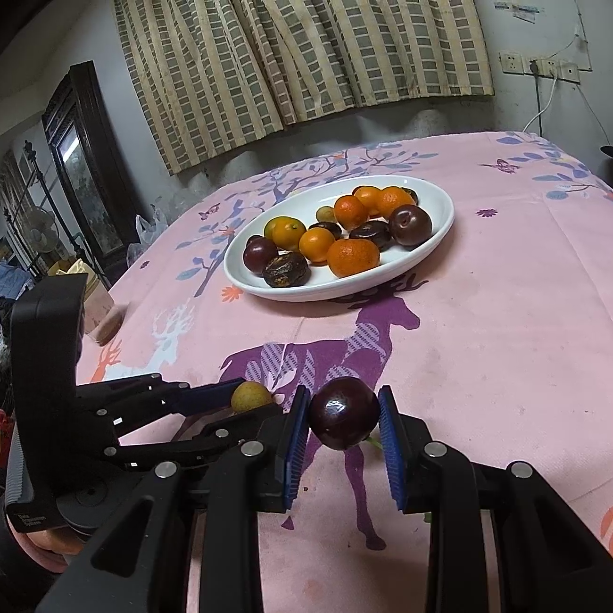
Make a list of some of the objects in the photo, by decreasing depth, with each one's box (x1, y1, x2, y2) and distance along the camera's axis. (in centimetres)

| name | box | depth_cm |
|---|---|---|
| clear plastic bag | [126, 206, 168, 267] | 113.4 |
| orange tangerine | [353, 186, 381, 217] | 31.3 |
| orange tangerine | [334, 195, 369, 231] | 29.2 |
| orange tangerine | [378, 186, 415, 219] | 27.8 |
| orange tangerine | [299, 227, 336, 264] | 26.9 |
| dark brown dried date | [349, 220, 392, 250] | 26.3 |
| dark brown dried date | [263, 252, 310, 288] | 25.2 |
| orange tangerine | [327, 239, 380, 278] | 22.8 |
| white oval plate | [224, 175, 455, 302] | 21.0 |

